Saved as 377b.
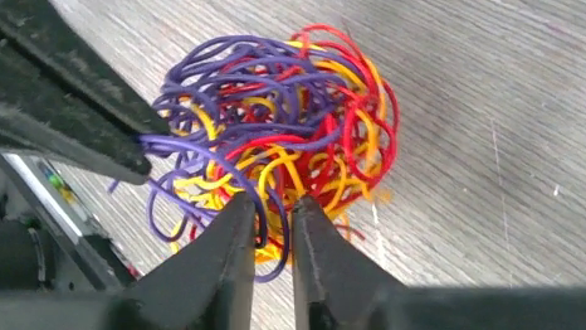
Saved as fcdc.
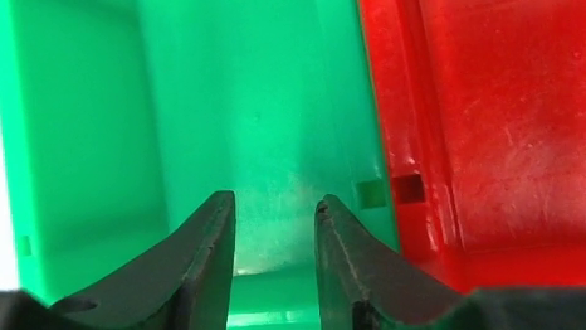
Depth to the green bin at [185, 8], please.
24.0 cm
